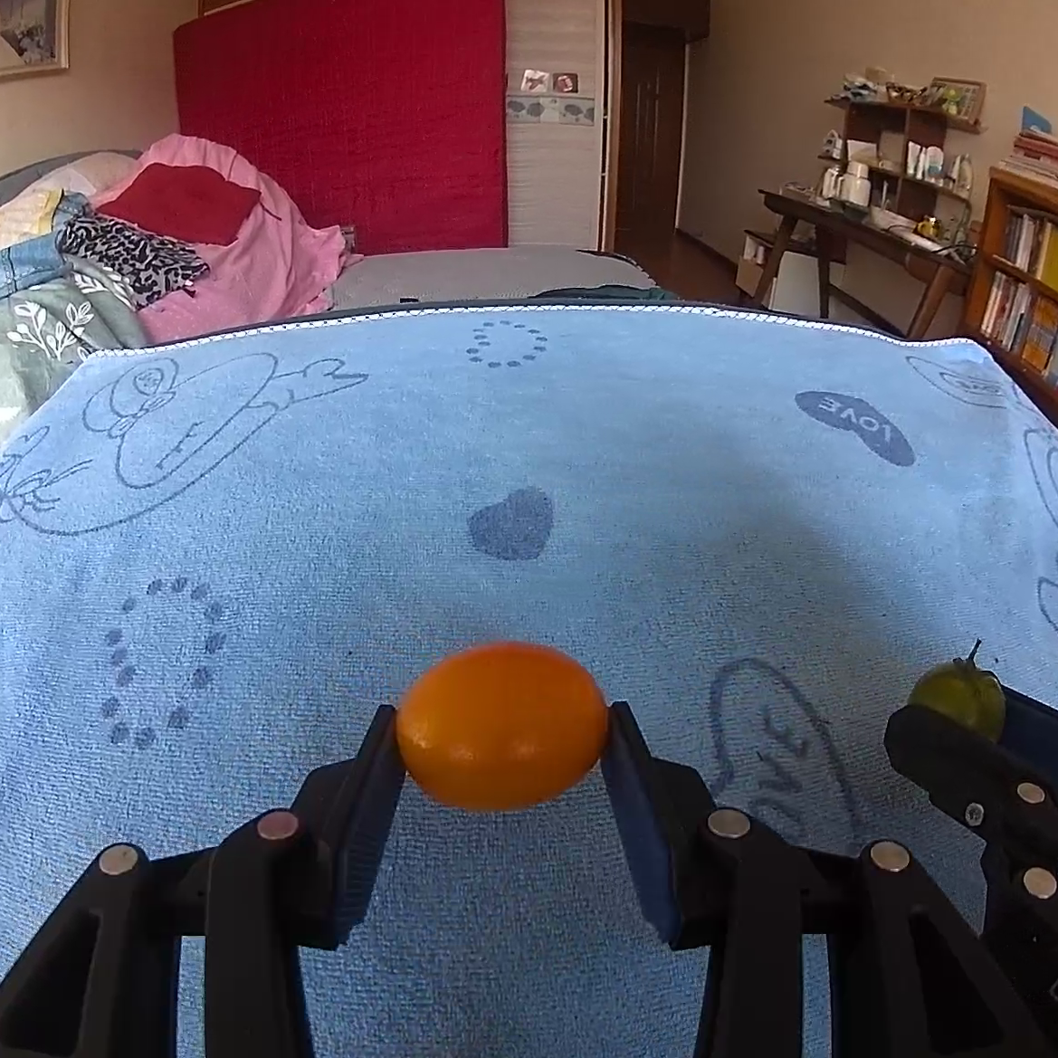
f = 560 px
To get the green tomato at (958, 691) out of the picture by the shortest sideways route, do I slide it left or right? right
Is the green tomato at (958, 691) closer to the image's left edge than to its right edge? no
